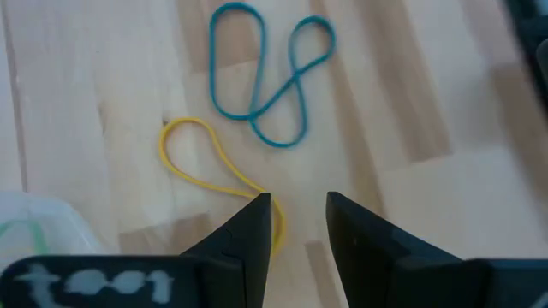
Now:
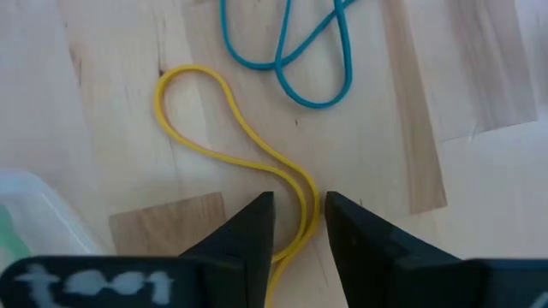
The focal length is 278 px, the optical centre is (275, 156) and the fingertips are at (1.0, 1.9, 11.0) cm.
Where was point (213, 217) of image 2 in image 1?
[202, 233]
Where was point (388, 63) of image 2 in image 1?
[333, 115]
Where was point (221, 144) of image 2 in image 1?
[208, 177]
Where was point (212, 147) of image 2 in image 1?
[202, 179]
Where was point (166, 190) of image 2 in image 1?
[165, 213]
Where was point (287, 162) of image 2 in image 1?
[259, 189]
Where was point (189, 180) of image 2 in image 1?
[183, 205]
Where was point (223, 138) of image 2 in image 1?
[210, 172]
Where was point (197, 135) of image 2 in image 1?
[191, 170]
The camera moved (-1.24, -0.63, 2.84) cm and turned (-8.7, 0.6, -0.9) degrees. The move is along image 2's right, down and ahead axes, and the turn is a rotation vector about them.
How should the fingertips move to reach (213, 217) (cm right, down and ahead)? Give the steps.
Same point in image 1: (202, 233)
Lens distortion: small
Corrected for the turn = (202, 233) rotated by (8.7, -0.6, 0.9) degrees = (200, 188)
Parallax in y = 188 − 217 = -29 px
Pixels from centre = 188 − 156 = 32 px
Depth = (focal length × move down − pixels from centre × move ahead) ÷ parallax = (278 × (-0.63) − 32 × 2.84) ÷ (-29) = (-175.14 − 90.88) ÷ (-29) = -266.02 ÷ (-29) = 9.2 cm
Right of the camera = (x − centre x) × depth ÷ focal length = (213 − 275) × 9.2 ÷ 278 = -2.1 cm
Down from the camera = (y − centre y) × depth ÷ focal length = (217 − 156) × 9.2 ÷ 278 = 2.0 cm
From the fingertips = (right, down, depth) − fingertips = (-2.1, 2.0, 9.2) − (1.0, 1.9, 11.0) = (-3.1, 0.1, -1.8) cm
Between the fingers? maybe
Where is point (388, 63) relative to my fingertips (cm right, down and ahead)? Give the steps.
Same point in image 1: (333, 115)
Lens distortion: small
Corrected for the turn = (333, 115) rotated by (8.7, -0.6, 0.9) degrees = (333, 72)
Parallax in x = 333 − 388 = -55 px
Pixels from centre = 333 − 275 = 58 px
Depth = (focal length × move right − pixels from centre × move ahead) ÷ parallax = (278 × (-1.24) − 58 × 2.84) ÷ (-55) = (-344.72 − 164.72) ÷ (-55) = -509.44 ÷ (-55) = 9.3 cm
Right of the camera = (x − centre x) × depth ÷ focal length = (388 − 275) × 9.3 ÷ 278 = 3.8 cm
Down from the camera = (y − centre y) × depth ÷ focal length = (63 − 156) × 9.3 ÷ 278 = -3.1 cm
From the fingertips = (right, down, depth) − fingertips = (3.8, -3.1, 9.3) − (1.0, 1.9, 11.0) = (2.8, -5.0, -1.7) cm
Between the fingers? no
